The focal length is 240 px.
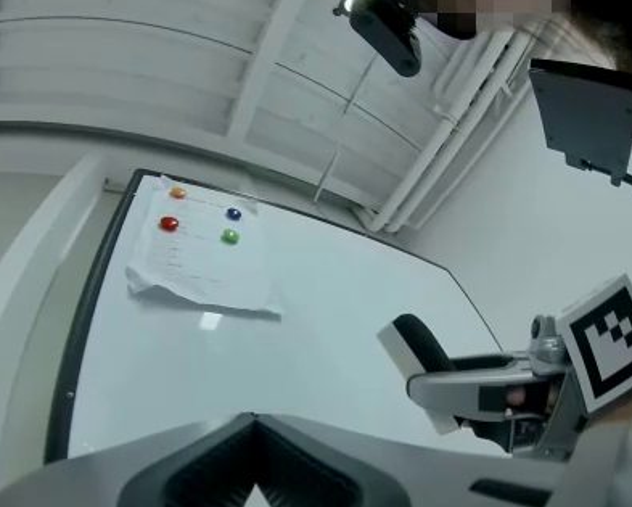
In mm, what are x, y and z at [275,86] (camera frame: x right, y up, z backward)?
(-199, 1050, -1404)

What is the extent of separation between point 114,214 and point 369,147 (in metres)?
1.93

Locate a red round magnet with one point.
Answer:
(169, 226)

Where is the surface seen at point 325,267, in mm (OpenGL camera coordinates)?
(20, -28, -488)

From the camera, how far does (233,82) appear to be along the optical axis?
50.82 inches

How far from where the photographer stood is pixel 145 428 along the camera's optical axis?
0.13m

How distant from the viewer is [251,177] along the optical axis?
161.0cm

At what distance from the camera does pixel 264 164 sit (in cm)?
151.2

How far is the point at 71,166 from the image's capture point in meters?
0.89

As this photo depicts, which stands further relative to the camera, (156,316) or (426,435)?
(426,435)

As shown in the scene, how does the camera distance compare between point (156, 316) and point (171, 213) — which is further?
point (171, 213)

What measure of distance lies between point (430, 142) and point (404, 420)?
190.1 centimetres

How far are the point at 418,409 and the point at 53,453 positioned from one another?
454 mm

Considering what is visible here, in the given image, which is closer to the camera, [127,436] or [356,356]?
[127,436]

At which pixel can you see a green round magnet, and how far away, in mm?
[229,237], 385 mm

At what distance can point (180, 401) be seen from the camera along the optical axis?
0.556 feet

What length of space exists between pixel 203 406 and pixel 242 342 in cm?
9.0

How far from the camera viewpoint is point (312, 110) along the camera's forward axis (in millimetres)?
1589

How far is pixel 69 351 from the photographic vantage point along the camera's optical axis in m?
0.14
